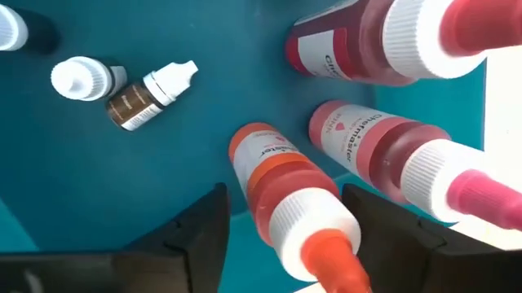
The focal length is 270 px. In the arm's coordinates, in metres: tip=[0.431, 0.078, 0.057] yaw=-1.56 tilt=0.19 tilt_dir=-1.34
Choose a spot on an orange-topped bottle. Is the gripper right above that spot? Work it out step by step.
Orange-topped bottle: pixel (285, 191)
Spot straight below the gripper: (287, 192)
Offset right in the picture ≈ -0.007 m
Offset up in the picture ≈ 0.010 m
Picture right, in the arm's axes = (cos(yaw), sin(yaw)) = (cos(-1.56), sin(-1.56)) = (0.011, -1.000)
Picture up, in the arm's axes = (-sin(yaw), cos(yaw)) = (1.000, 0.011)
Move = offset right × picture right + offset up × picture up = -0.007 × (0.011, -1.000) + 0.010 × (1.000, 0.011) = (0.010, 0.007) m
Target = tip + move = (0.431, 0.078) + (0.010, 0.007) = (0.441, 0.085) m
Distance to move = √(0.010² + 0.007²) = 0.012 m
Lined up (within 0.02 m)? 0.012 < 0.02, so yes
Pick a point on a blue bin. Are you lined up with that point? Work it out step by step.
Blue bin: pixel (122, 195)
Spot straight below the gripper: (287, 192)
Offset right in the picture ≈ -0.086 m
Offset up in the picture ≈ -0.027 m
Picture right, in the arm's axes = (cos(yaw), sin(yaw)) = (cos(-1.56), sin(-1.56)) = (0.011, -1.000)
Picture up, in the arm's axes = (-sin(yaw), cos(yaw)) = (1.000, 0.011)
Move = offset right × picture right + offset up × picture up = -0.086 × (0.011, -1.000) + (-0.027) × (1.000, 0.011) = (-0.028, 0.086) m
Target = tip + move = (0.431, 0.078) + (-0.028, 0.086) = (0.403, 0.164) m
Distance to move = √((-0.028)² + 0.086²) = 0.090 m
Lined up (within 0.02 m)? 0.090 ≥ 0.02, so no
